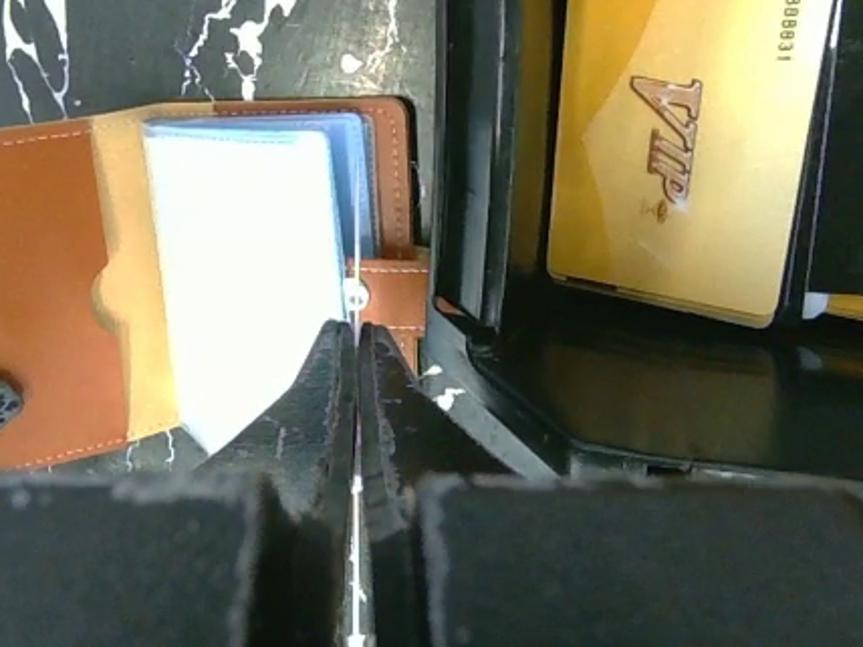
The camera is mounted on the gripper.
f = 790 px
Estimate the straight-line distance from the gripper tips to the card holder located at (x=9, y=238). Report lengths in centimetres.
roughly 11.1 centimeters
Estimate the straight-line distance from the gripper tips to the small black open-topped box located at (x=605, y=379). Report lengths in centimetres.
roughly 5.6 centimeters
